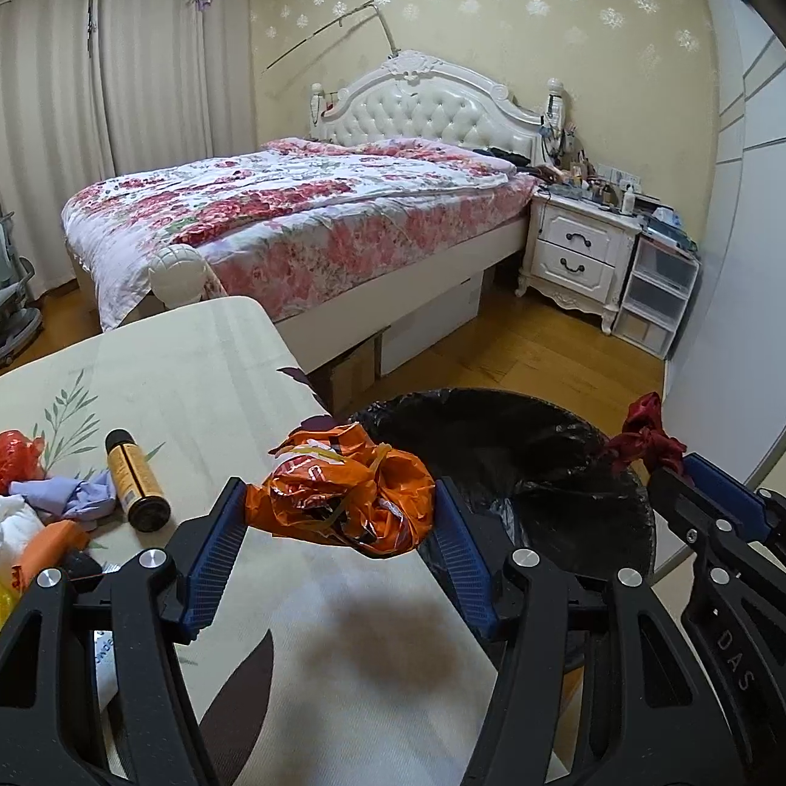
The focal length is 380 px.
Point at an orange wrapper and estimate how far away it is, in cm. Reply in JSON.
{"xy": [338, 489], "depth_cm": 9.8}
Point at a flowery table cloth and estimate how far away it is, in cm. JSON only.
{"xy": [338, 670], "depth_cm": 12.1}
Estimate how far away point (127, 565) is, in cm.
6.7
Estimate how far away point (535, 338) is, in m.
1.427
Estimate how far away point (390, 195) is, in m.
0.864
